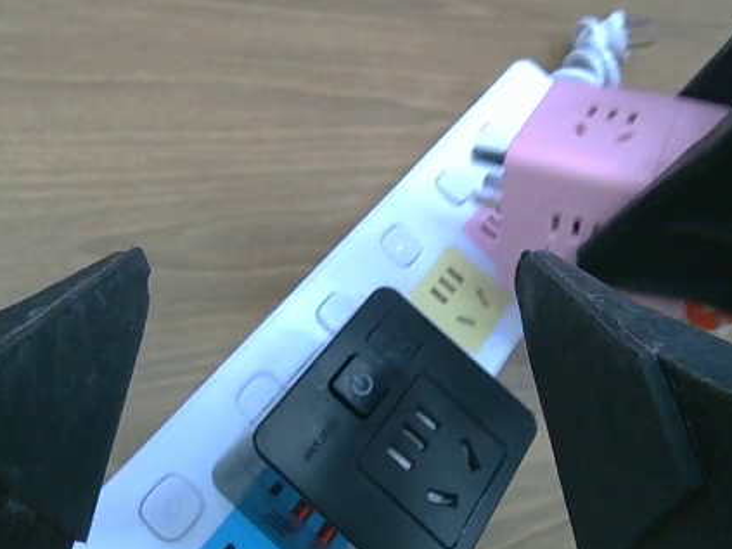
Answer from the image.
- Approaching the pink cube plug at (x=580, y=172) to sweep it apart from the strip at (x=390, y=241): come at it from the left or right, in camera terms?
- Left.
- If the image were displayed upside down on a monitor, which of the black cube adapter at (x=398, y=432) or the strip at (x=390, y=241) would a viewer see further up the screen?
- The black cube adapter.
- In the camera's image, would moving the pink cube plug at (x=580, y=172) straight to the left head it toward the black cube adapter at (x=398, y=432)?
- Yes.
